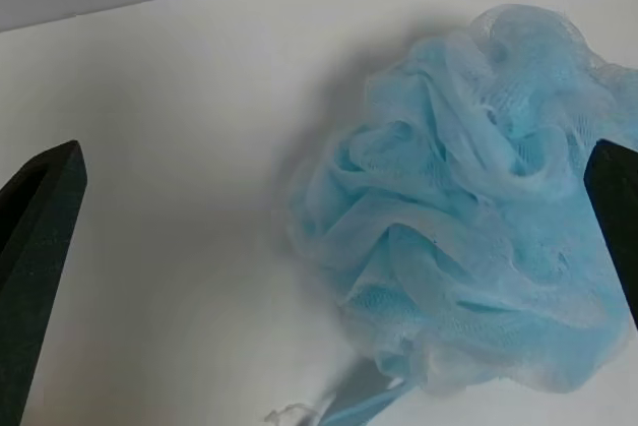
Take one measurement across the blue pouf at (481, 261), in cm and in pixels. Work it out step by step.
Real span ≈ 11.2 cm
Edges: (353, 120), (587, 378)
Apparent span = sqrt((587 - 353)^2 + (378 - 120)^2) = 348 px
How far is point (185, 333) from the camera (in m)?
0.295
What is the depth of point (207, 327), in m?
0.295
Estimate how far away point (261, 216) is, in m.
0.306
